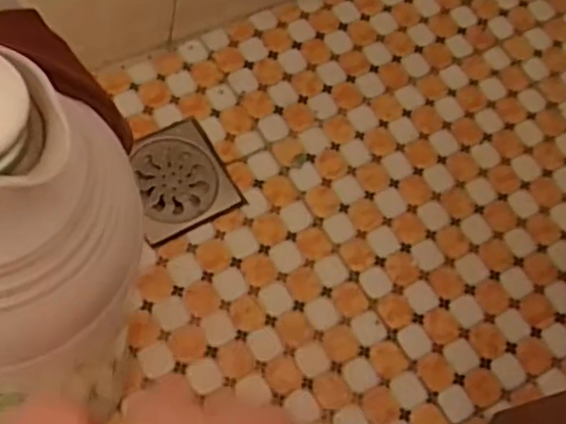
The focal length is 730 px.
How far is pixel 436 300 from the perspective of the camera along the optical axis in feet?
2.25

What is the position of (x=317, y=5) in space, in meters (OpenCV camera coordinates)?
(0.036, -0.222, 0.790)

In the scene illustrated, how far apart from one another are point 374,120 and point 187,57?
198 mm

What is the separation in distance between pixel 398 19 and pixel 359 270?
290 mm

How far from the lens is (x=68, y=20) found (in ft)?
1.97

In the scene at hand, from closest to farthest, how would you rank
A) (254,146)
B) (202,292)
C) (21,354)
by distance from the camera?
(21,354)
(202,292)
(254,146)

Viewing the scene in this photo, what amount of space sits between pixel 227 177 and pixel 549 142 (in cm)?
33.0

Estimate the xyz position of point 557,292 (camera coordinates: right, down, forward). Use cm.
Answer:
(24.6, 7.3, 71.0)

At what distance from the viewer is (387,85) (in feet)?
2.52

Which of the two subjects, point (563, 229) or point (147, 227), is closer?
point (147, 227)

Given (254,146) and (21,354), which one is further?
(254,146)

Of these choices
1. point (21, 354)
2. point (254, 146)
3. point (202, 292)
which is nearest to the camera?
point (21, 354)

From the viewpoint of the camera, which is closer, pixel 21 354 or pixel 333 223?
pixel 21 354

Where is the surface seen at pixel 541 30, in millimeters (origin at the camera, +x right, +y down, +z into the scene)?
(277, -197, 830)

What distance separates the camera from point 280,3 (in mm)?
777

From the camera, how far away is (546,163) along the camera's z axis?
766 mm

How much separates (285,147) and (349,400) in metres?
0.24

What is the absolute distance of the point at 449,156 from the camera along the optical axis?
2.452 ft

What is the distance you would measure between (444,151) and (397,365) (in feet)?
0.73

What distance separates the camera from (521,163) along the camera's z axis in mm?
758

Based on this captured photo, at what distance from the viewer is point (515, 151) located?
2.502 ft

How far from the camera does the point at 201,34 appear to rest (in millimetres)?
744

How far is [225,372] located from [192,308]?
60 mm
